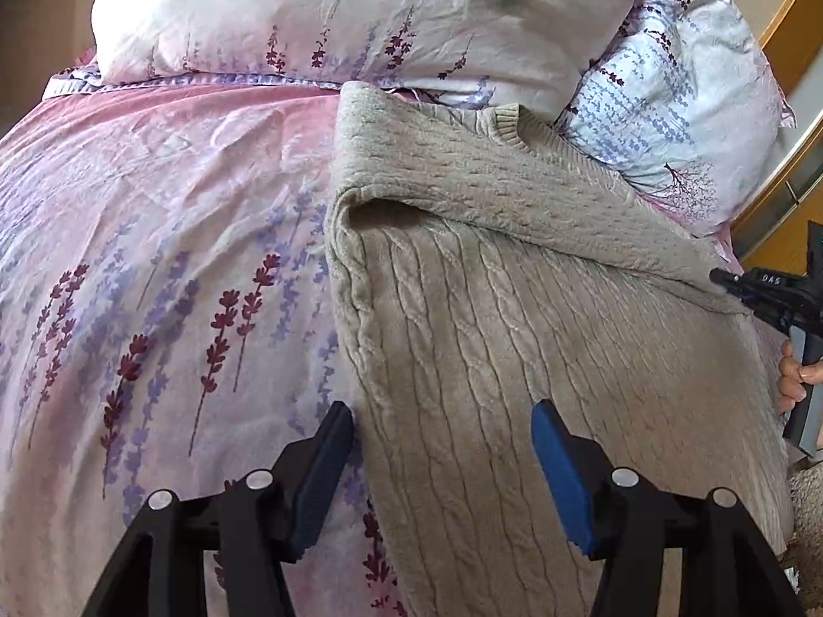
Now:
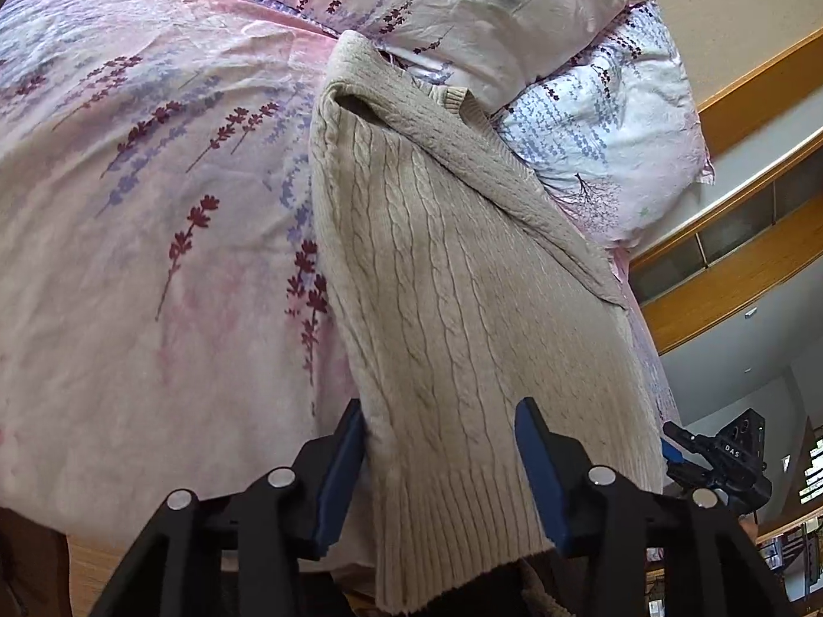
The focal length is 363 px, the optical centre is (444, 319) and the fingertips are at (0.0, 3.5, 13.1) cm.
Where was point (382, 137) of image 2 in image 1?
[433, 249]
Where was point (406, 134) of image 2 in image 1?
[466, 222]
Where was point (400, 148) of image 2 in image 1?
[463, 253]
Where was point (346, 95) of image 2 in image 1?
[365, 203]
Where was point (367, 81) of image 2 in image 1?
[391, 160]
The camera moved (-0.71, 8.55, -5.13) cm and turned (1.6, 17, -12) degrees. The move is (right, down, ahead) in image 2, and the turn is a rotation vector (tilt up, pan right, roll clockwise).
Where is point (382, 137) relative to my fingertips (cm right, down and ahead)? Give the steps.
Same point in image 1: (433, 249)
Lens distortion: too large to triangulate
Estimated depth ≈ 21.3 cm
Right of the camera ≈ -4.0 cm
Down from the camera ≈ -11.9 cm
From the fingertips = (right, down, depth) − fingertips = (-4.0, -11.9, 21.3) − (0.0, 3.5, 13.1) = (-4.0, -15.4, 8.2) cm
Between the fingers? no
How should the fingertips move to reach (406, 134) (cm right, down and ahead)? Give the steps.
Same point in image 1: (466, 222)
Lens distortion: too large to triangulate
Estimated depth ≈ 24.1 cm
Right of the camera ≈ -2.8 cm
Down from the camera ≈ -13.6 cm
From the fingertips = (right, down, depth) − fingertips = (-2.8, -13.6, 24.1) − (0.0, 3.5, 13.1) = (-2.8, -17.1, 11.0) cm
Between the fingers? no
